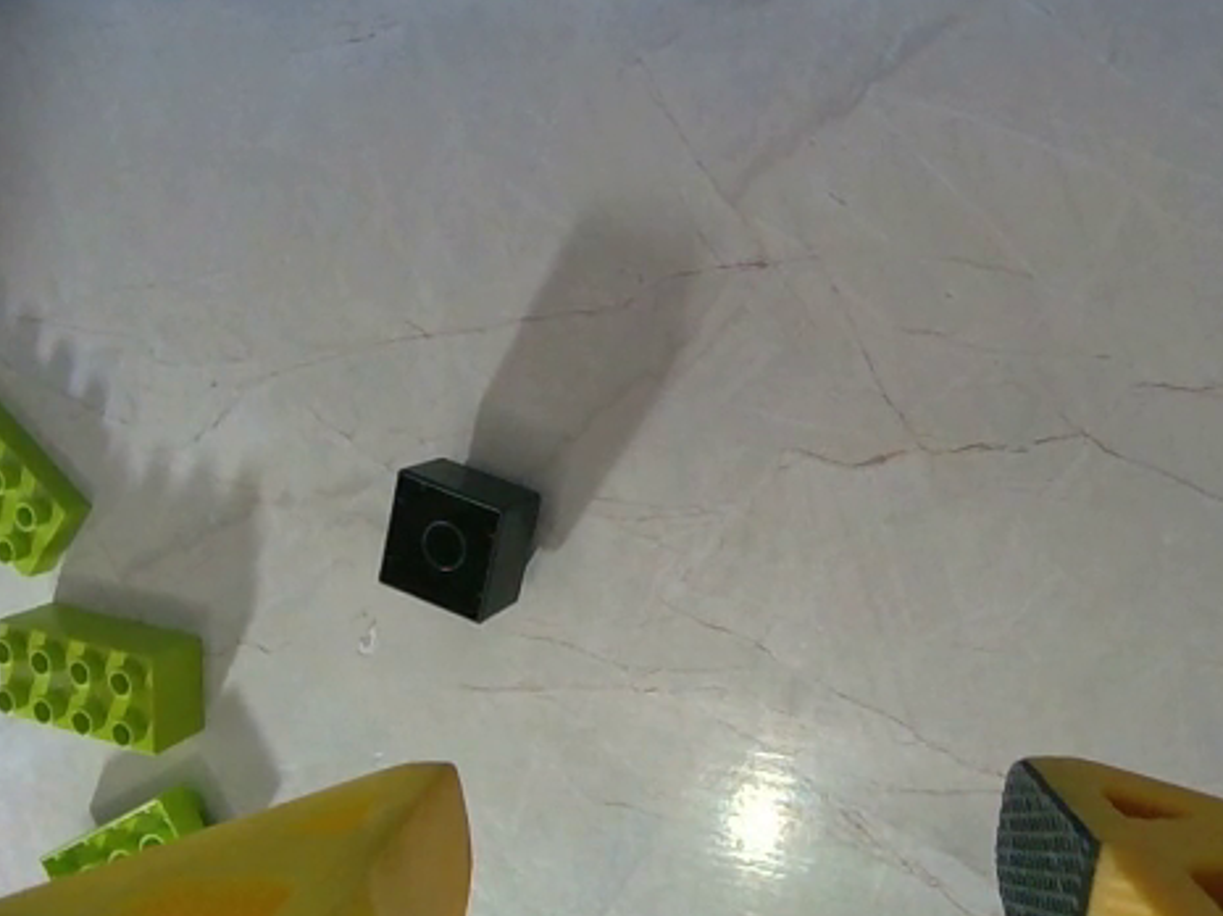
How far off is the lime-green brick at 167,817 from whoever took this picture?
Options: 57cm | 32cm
32cm
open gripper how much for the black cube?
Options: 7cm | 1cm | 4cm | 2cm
4cm
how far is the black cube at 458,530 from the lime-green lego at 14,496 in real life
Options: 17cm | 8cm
17cm
